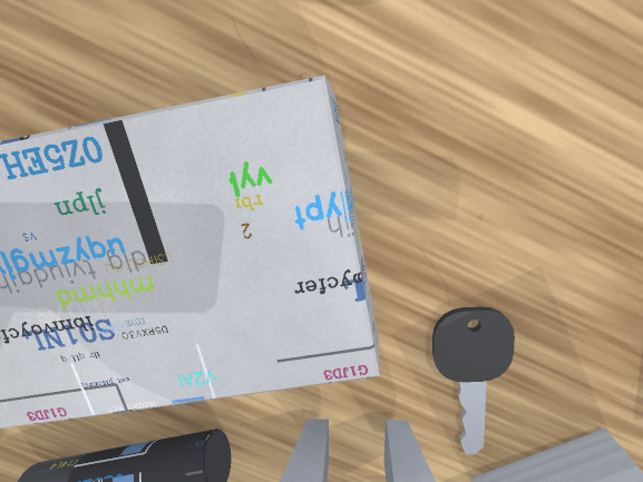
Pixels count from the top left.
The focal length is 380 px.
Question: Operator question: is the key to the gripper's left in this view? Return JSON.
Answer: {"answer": false}

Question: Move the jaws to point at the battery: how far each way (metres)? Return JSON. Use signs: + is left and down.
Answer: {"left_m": 0.071, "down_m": 0.007}

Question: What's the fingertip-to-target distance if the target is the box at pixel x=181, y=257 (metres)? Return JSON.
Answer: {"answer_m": 0.078}

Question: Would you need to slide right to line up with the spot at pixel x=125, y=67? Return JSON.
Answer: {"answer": false}

